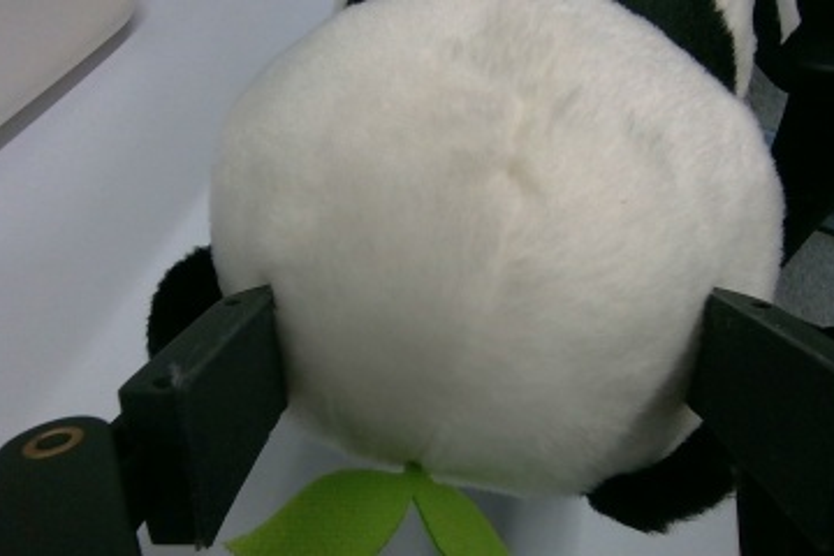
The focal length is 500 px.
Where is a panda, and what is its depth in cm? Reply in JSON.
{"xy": [494, 191], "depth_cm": 8.0}
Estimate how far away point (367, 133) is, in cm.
8.5
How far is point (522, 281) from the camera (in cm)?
7.9
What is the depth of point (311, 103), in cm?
8.9
